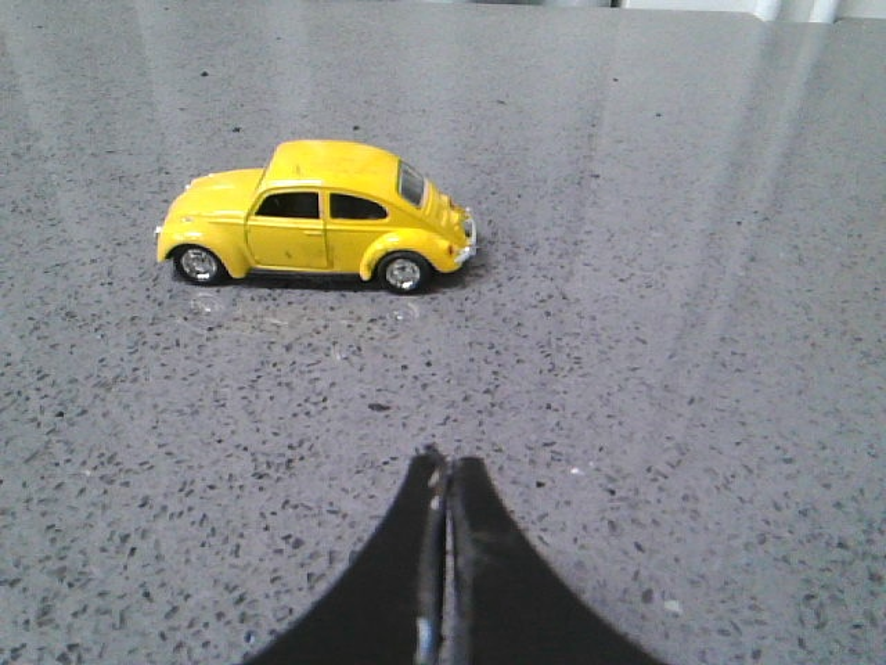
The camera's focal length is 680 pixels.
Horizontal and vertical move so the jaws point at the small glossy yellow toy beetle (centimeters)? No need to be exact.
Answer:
left by 4; up by 3
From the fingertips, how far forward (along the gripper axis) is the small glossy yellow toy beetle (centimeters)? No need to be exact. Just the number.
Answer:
12
